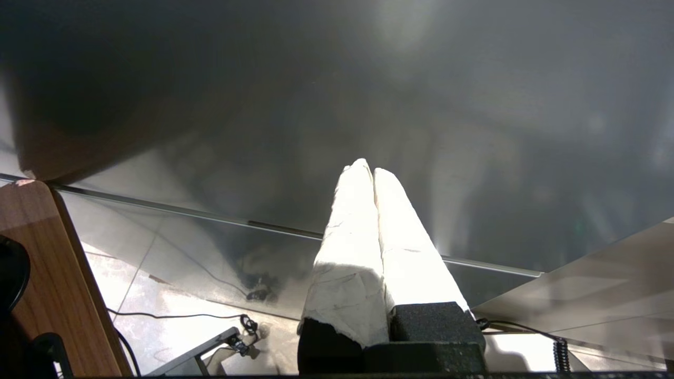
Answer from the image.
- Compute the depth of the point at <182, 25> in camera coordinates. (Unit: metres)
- I'd estimate 0.160 metres.
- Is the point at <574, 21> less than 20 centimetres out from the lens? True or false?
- True
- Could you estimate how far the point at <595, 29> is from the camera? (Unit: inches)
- Depth: 4.7 inches.
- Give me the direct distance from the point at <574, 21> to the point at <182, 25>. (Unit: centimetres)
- approx 16.2 centimetres
